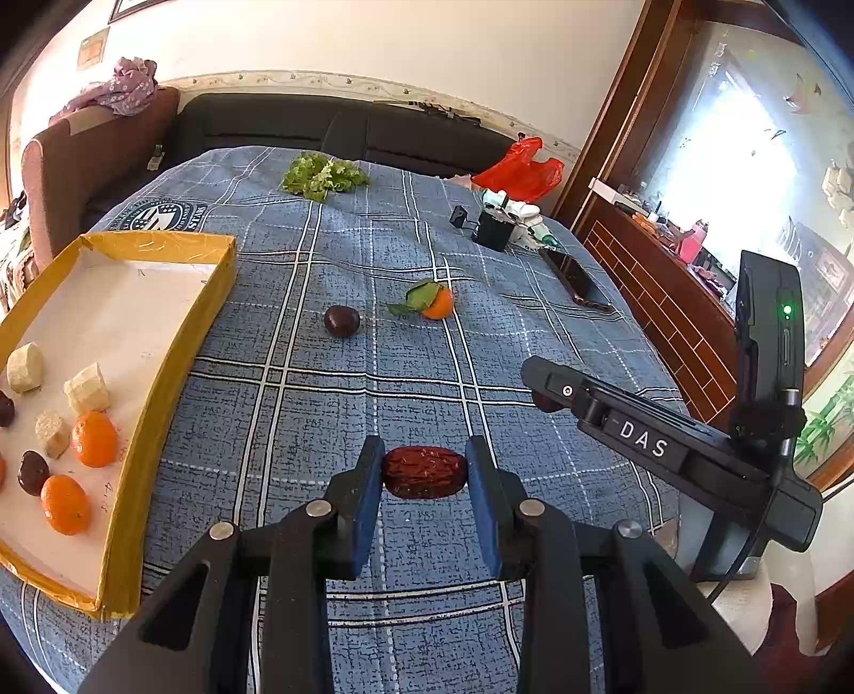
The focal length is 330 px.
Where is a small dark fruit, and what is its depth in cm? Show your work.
Position in the image: (342, 321)
Endpoints: (323, 317), (358, 325)
Apparent size = √((358 − 323)² + (325 − 317)²) = 36 px
True size ≈ 3.0 cm
Distance from the camera = focal length × true size ÷ apparent size = 330 × 3.0 ÷ 36 = 27.5 cm
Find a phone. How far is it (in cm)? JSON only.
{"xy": [585, 292], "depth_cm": 45.3}
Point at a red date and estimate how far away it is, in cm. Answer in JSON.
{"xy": [413, 471], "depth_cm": 11.2}
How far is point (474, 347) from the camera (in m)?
0.312
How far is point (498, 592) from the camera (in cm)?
15.7
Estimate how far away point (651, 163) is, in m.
1.078
